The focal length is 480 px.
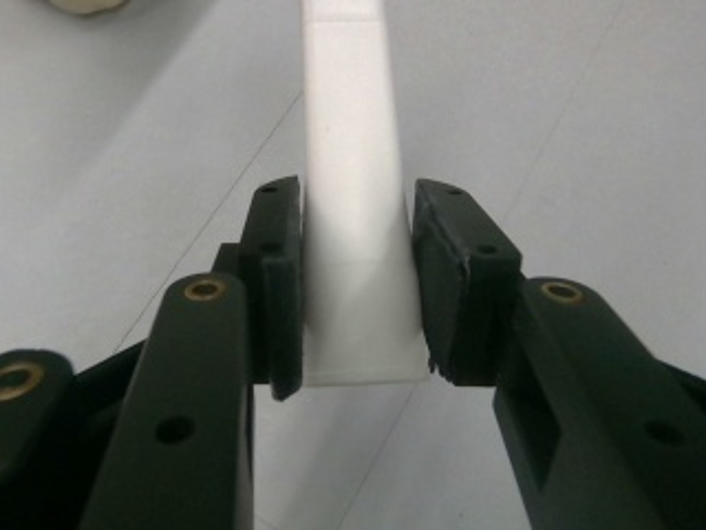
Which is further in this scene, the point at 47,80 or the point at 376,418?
the point at 47,80

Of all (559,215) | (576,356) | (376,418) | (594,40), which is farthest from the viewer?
(594,40)

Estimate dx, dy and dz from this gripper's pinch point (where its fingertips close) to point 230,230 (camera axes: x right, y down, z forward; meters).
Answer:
(-0.043, -0.008, 0.063)

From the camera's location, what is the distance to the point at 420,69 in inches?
7.59

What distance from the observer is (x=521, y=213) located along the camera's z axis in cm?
17.9

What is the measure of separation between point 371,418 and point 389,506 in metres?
0.027

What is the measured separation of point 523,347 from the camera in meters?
0.076

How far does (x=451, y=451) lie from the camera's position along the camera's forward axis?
0.155 metres

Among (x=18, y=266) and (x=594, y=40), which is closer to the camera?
(x=18, y=266)

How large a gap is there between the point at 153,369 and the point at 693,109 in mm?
221

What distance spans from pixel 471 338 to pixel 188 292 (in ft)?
0.157

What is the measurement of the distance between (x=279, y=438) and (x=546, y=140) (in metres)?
0.146

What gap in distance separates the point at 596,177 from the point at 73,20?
0.719 ft

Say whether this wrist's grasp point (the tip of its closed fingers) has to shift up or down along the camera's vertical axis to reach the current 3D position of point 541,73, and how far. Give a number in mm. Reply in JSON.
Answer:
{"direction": "up", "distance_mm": 72}

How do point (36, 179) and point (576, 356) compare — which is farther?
point (36, 179)

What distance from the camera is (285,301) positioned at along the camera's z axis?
0.081 m

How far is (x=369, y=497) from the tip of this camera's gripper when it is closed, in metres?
0.089

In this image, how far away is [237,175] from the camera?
0.581ft

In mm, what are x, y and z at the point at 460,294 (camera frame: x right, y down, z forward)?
(18, 5, 81)

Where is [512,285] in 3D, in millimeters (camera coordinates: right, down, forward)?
(26, 3, 81)

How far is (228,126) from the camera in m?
0.182

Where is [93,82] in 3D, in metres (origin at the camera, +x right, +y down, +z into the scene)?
(-0.104, -0.073, 0.185)

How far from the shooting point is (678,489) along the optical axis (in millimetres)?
48

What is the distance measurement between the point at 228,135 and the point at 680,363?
7.06 inches

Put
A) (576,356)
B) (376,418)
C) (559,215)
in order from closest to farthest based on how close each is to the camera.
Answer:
(576,356) < (376,418) < (559,215)

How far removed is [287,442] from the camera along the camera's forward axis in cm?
15.4

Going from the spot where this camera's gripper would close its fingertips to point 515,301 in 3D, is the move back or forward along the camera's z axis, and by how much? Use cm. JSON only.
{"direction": "back", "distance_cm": 2.7}
